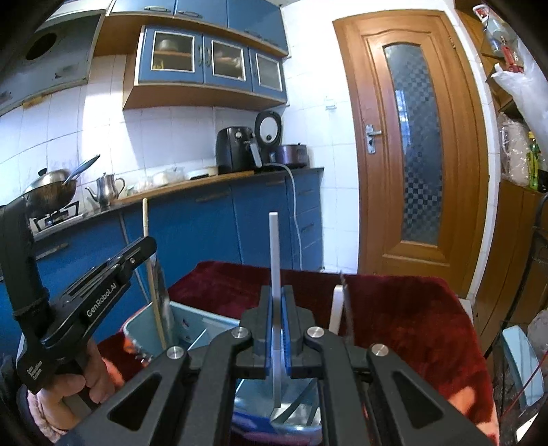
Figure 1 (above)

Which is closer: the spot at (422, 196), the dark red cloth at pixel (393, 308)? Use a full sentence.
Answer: Looking at the spot at (422, 196) and the dark red cloth at pixel (393, 308), the camera sits closer to the dark red cloth at pixel (393, 308).
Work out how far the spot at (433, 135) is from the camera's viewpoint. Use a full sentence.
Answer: From the lens, the spot at (433, 135) is about 82.2 centimeters away.
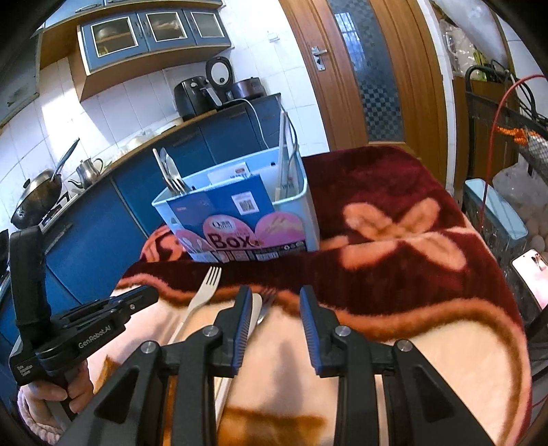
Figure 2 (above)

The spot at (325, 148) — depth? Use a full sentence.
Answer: The spot at (325, 148) appears at a camera distance of 141.1 centimeters.
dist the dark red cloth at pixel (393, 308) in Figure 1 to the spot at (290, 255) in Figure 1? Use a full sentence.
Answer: Taking depth into account, the dark red cloth at pixel (393, 308) in Figure 1 and the spot at (290, 255) in Figure 1 are 98.7 centimeters apart.
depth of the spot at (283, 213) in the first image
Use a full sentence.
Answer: Measured from the camera, the spot at (283, 213) in the first image is 115.2 centimeters away.
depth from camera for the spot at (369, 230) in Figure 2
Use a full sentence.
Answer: The spot at (369, 230) in Figure 2 appears at a camera distance of 25.2 centimeters.
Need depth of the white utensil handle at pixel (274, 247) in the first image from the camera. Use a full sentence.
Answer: From the look of it, the white utensil handle at pixel (274, 247) in the first image is 10.5 centimeters from the camera.
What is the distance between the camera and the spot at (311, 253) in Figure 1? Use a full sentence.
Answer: Measured from the camera, the spot at (311, 253) in Figure 1 is 145.7 centimeters away.
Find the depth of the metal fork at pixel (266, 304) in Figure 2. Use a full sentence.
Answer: Along the camera's viewing axis, the metal fork at pixel (266, 304) in Figure 2 is 19.5 centimeters out.
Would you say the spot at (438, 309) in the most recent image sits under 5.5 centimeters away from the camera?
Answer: no
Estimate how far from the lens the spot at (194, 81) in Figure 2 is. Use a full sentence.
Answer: Relative to the camera, the spot at (194, 81) in Figure 2 sits at a depth of 90.5 centimeters.
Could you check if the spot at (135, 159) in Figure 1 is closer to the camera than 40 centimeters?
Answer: no
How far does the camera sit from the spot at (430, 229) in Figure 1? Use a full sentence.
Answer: The spot at (430, 229) in Figure 1 lies at roughly 101.6 centimeters from the camera.
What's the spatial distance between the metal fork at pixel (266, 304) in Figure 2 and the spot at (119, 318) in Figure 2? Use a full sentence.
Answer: The Euclidean distance from the metal fork at pixel (266, 304) in Figure 2 to the spot at (119, 318) in Figure 2 measures 13.5 centimeters.
